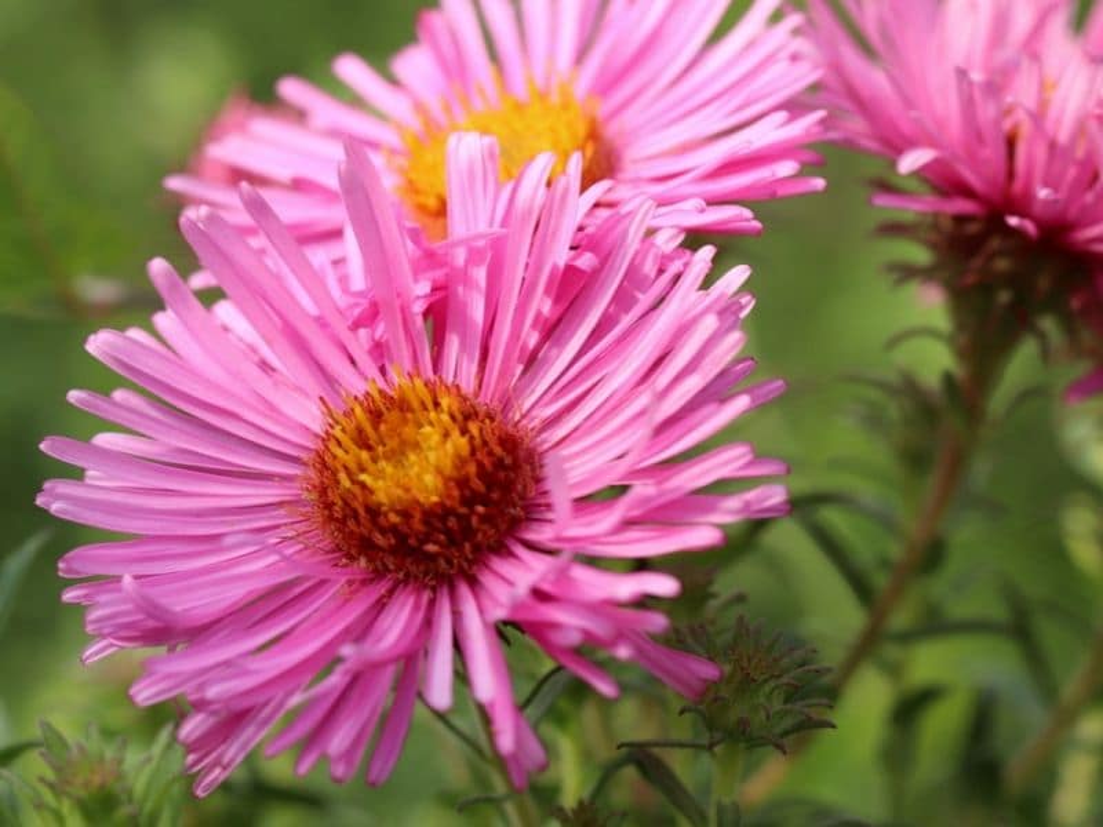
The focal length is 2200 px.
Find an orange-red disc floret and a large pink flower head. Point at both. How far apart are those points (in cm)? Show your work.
Orange-red disc floret: pixel (418, 481), depth ≈ 12.0 cm
Large pink flower head: pixel (408, 466), depth ≈ 12.1 cm
Difference across the image ≈ 0.1 cm
Depth difference = 12.1 − 12.0 = 0.1 cm
Distance = √(difference across the image² + depth difference²) = √(0.1² + 0.1²) = 0.1 cm
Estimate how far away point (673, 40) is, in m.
0.135
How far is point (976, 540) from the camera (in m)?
0.168
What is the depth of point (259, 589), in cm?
11.3
